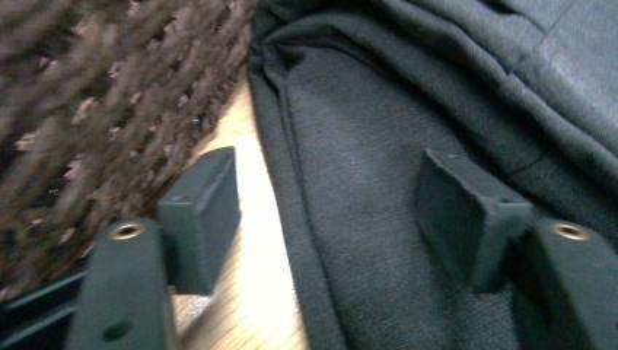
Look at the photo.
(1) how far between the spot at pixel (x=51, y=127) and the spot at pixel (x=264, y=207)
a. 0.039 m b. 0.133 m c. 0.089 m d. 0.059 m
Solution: d
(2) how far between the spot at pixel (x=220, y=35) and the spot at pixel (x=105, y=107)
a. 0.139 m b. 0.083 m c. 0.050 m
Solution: c
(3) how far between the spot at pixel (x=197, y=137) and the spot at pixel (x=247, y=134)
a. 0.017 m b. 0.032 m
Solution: a
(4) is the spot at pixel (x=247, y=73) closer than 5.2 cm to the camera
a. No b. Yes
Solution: a
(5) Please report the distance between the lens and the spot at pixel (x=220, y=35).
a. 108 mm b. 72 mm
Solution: a
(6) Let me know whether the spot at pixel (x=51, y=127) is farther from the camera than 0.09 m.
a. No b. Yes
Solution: a
